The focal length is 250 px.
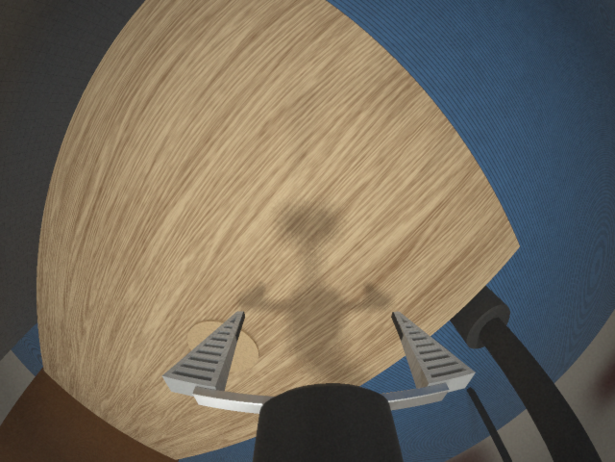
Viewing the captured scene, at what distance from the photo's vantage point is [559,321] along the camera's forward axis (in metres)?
1.282

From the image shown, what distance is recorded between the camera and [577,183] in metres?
0.866

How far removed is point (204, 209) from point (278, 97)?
5.23 inches

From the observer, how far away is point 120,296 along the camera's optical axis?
0.279 meters

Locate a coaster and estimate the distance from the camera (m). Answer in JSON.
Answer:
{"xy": [243, 349], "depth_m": 0.304}

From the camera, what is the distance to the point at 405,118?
0.705 ft

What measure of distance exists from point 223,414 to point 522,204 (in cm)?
143.0

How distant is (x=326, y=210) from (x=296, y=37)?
0.176m

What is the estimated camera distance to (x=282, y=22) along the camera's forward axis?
0.179 meters

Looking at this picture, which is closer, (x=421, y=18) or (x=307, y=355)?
(x=307, y=355)

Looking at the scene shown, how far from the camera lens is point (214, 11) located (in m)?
0.169

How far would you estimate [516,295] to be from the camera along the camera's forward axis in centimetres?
110.3

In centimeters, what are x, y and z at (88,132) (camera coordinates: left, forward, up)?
(26.5, 20.2, 11.9)

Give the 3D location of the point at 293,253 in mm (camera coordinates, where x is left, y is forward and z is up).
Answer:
(15, 261, -24)

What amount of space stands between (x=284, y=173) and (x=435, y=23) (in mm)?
1012

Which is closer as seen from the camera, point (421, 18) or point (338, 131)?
point (338, 131)

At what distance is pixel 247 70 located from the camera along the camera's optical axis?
196mm

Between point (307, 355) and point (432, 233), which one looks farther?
point (307, 355)
